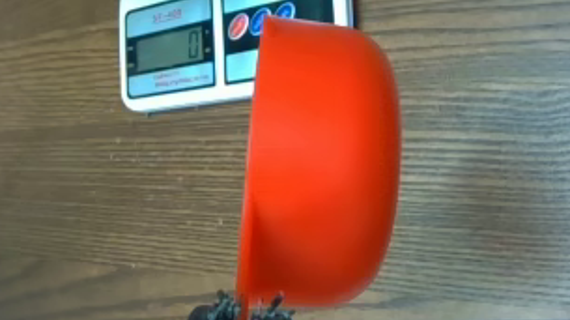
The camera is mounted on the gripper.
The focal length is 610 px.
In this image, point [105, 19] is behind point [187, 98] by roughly seven centimetres.
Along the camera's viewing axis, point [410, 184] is twenty-nine centimetres out.
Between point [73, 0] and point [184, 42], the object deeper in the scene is point [73, 0].
